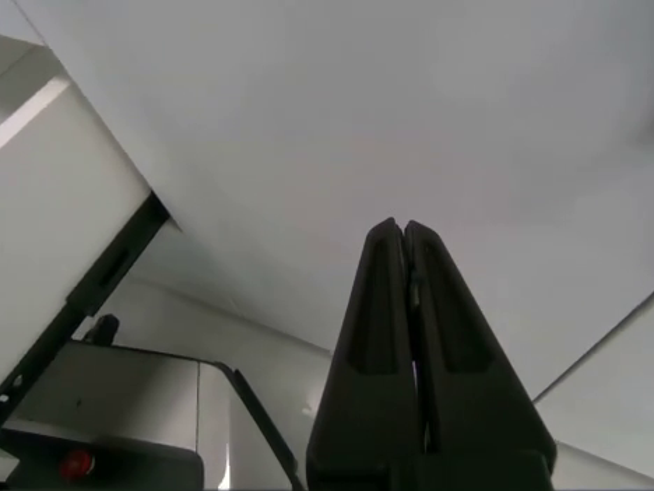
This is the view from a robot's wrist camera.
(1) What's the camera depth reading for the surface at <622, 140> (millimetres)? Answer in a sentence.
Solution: From where the picture was taken, the surface at <622, 140> is about 145 mm away.
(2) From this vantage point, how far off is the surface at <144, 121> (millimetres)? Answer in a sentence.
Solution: The distance between the camera and the surface at <144, 121> comes out to 296 mm.
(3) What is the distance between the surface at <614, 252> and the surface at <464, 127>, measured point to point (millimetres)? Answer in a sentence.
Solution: The real-world distance between the surface at <614, 252> and the surface at <464, 127> is approximately 89 mm.
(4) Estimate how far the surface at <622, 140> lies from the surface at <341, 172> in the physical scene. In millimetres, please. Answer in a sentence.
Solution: distance from the surface at <341, 172> to the surface at <622, 140> is roughly 131 mm
